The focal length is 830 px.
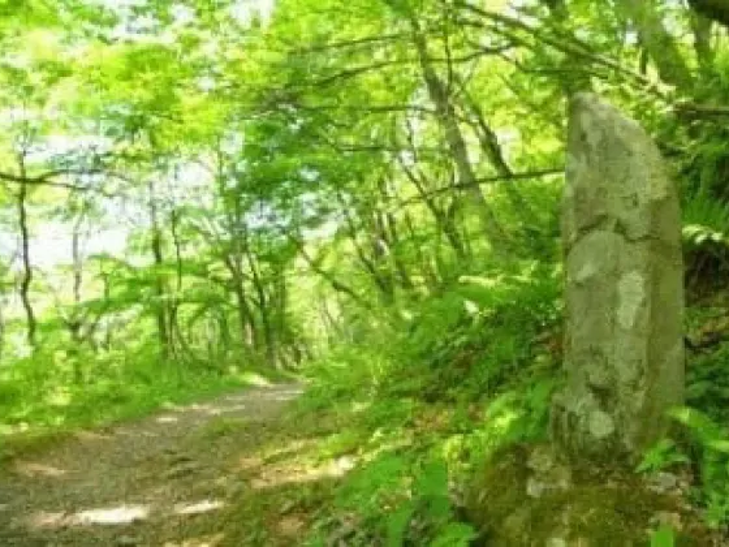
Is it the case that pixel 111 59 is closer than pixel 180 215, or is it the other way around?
pixel 111 59

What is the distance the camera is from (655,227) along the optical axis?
325 cm

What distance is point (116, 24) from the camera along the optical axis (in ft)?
28.1

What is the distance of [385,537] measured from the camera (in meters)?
3.97

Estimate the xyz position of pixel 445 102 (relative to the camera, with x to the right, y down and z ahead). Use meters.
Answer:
(0.79, -1.67, 8.10)

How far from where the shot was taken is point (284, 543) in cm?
444

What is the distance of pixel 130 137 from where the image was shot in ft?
39.4

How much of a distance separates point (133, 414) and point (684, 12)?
855 centimetres

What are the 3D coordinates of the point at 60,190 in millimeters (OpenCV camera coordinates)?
(-6166, -1679, 17166)

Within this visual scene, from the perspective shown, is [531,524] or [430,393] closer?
[531,524]

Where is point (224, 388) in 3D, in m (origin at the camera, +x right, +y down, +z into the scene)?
(-2.64, 2.18, 15.88)

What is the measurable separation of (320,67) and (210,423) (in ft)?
14.2

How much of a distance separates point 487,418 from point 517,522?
121cm

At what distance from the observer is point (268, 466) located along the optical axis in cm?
625

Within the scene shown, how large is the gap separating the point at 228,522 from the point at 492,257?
3478 mm

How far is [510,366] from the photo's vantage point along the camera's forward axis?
17.6 ft

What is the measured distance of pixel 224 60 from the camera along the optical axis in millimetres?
8504

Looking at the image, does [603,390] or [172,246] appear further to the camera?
[172,246]

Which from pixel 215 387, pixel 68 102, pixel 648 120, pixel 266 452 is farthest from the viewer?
pixel 215 387

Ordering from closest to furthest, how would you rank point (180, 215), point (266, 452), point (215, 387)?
point (266, 452) < point (215, 387) < point (180, 215)

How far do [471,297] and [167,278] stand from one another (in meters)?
13.9

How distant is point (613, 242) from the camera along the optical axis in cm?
328

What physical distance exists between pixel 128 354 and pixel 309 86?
11.9 metres
